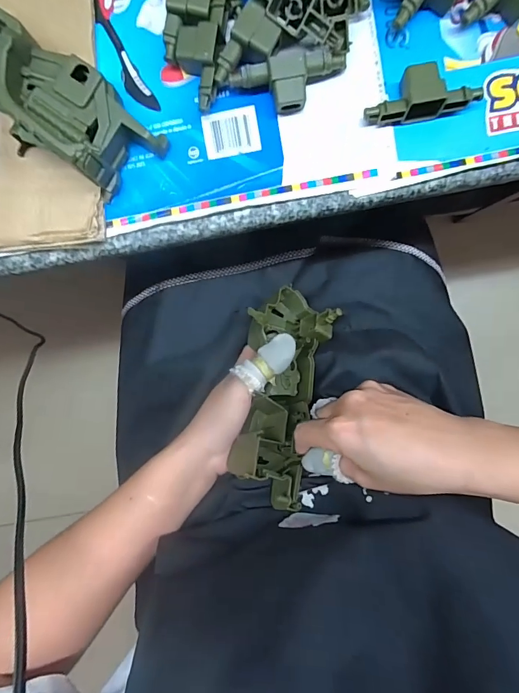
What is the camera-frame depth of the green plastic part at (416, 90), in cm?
23.0
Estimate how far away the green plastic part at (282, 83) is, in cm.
23.1
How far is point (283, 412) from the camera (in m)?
0.30
